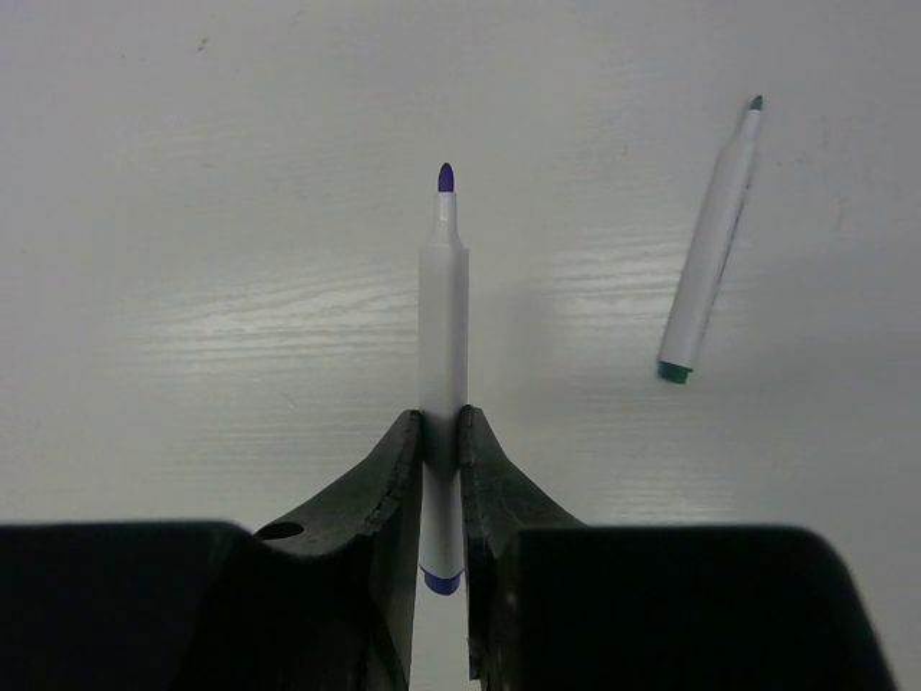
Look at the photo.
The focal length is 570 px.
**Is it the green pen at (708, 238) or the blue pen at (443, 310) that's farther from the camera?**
The green pen.

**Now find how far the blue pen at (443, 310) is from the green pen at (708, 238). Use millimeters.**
Around 134mm.

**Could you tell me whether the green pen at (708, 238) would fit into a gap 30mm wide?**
Yes.

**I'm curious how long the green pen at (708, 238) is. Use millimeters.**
Around 111mm.

